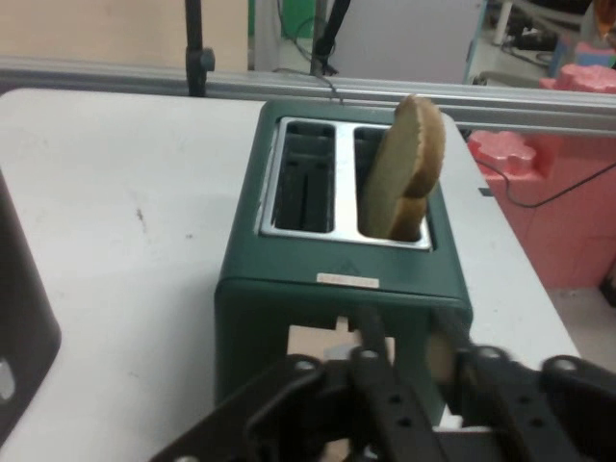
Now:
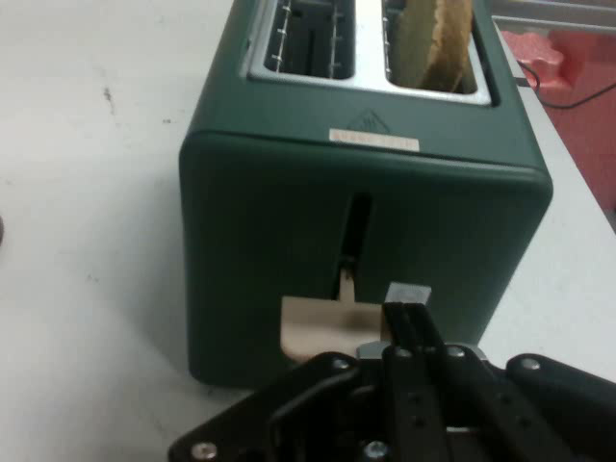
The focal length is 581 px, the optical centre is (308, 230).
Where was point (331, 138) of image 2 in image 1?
[318, 279]
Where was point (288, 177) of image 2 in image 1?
[289, 308]
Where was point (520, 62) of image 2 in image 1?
[495, 160]
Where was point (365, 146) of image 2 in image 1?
[341, 285]
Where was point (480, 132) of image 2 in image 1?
[422, 271]
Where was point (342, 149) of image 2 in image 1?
[325, 288]
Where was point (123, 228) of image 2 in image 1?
[156, 331]
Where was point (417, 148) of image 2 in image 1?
[377, 286]
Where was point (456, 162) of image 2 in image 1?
[404, 295]
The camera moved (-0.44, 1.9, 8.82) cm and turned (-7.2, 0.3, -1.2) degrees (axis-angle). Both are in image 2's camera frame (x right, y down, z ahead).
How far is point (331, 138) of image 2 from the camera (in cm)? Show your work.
Same point in image 1: (318, 279)
Lens distortion: small
Without the rotation = (318, 279) rotated by (7.2, -0.3, 1.2) degrees = (315, 206)
Shift in y = 206 − 138 = 68 px
Pixels from centre = 206 − 230 = -24 px
Depth = (focal length × move down − pixels from centre × move ahead) / shift = (581 × 1.9 − (-24) × 8.82) / 68 = (1103.9 − (-211.68)) / 68 = 1315.58 / 68 = 19.3 cm
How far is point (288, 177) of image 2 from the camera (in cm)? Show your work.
Same point in image 1: (289, 308)
Lens distortion: small
Without the rotation = (289, 308) rotated by (7.2, -0.3, 1.2) degrees = (285, 234)
Shift in y = 234 − 177 = 57 px
Pixels from centre = 234 − 230 = 4 px
Depth = (focal length × move down − pixels from centre × move ahead) / shift = (581 × 1.9 − 4 × 8.82) / 57 = (1103.9 − 35.28) / 57 = 1068.62 / 57 = 18.7 cm
